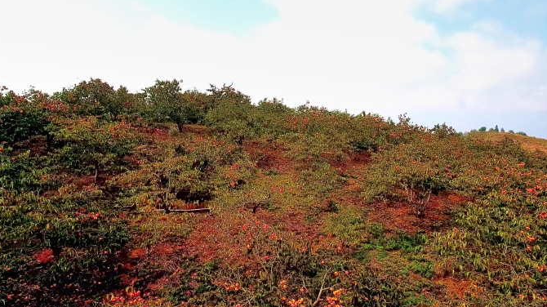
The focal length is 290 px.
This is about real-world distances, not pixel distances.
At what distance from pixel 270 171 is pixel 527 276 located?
16853mm

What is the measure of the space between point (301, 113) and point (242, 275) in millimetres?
22926

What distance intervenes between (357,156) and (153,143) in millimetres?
19210

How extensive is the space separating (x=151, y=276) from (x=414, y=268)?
404 inches

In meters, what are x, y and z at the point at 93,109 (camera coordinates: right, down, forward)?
(-14.90, -3.68, 23.82)

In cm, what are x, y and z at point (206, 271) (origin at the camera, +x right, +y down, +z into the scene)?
(-247, 433, 1054)

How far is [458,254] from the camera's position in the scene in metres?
9.08

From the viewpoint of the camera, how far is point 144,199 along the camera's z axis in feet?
40.8

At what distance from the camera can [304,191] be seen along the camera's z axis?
17087 millimetres

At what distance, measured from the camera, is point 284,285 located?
7.66 m

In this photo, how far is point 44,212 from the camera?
864cm

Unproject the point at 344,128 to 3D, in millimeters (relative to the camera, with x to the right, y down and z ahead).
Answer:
(6403, -2257, 26068)

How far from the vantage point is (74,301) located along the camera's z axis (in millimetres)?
9019

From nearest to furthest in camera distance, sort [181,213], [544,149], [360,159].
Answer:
[181,213]
[360,159]
[544,149]

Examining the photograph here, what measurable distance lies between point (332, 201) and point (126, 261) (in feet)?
38.3

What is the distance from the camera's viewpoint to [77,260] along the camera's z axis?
960 centimetres

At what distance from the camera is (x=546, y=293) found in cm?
784

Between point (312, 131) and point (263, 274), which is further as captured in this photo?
point (312, 131)

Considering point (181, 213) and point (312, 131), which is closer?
point (181, 213)

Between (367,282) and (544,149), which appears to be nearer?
(367,282)

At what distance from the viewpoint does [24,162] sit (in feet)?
32.8

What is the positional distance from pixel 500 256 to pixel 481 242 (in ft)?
2.08

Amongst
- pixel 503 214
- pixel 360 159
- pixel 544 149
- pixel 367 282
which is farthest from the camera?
pixel 544 149
